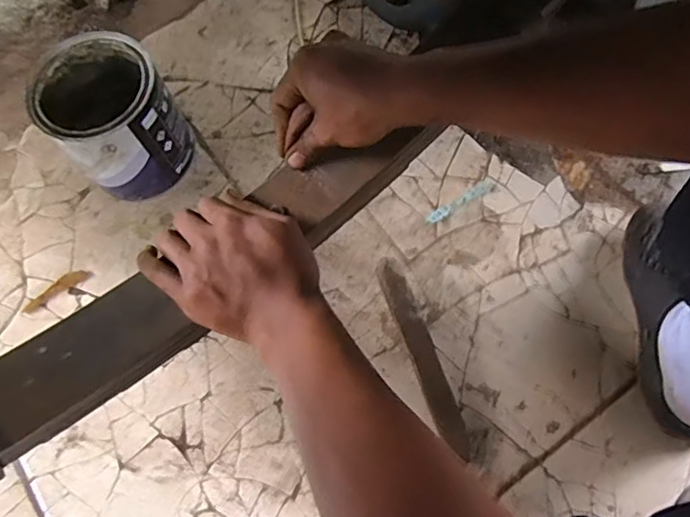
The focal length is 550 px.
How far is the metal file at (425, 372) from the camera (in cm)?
62.2
